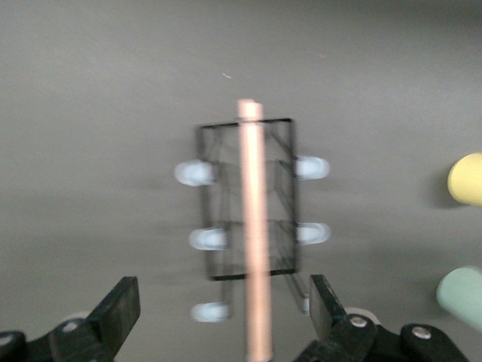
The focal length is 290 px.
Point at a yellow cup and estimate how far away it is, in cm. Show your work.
Location: (464, 182)
Endpoints: (464, 157), (464, 203)
Apparent size = 203 − 157 = 46 px
Actual size ≈ 6.5 cm
Depth = focal length × actual size / apparent size = 290 × 6.5 / 46 = 41.0 cm
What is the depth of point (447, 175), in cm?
42.4
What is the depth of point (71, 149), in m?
0.408
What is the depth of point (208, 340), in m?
0.460
